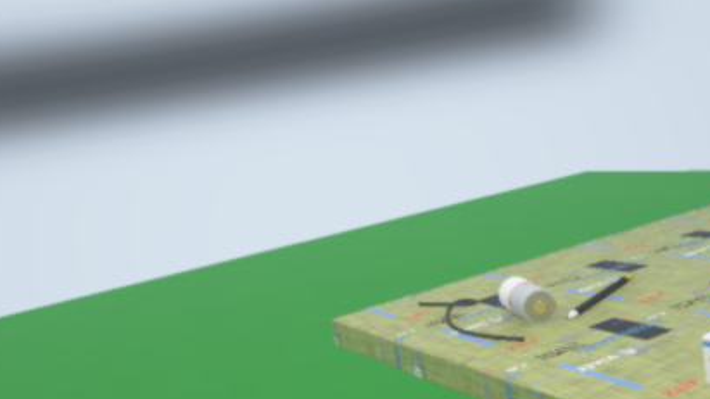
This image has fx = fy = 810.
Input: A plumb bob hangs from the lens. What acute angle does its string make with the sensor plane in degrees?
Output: 7
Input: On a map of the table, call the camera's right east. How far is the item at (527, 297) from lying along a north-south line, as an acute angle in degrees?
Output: 10
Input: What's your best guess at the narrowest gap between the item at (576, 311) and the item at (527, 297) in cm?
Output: 1
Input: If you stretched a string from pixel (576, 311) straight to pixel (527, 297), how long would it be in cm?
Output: 5
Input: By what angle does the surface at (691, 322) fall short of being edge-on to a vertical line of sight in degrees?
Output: 90
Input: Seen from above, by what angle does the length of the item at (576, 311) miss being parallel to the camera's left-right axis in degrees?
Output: 50
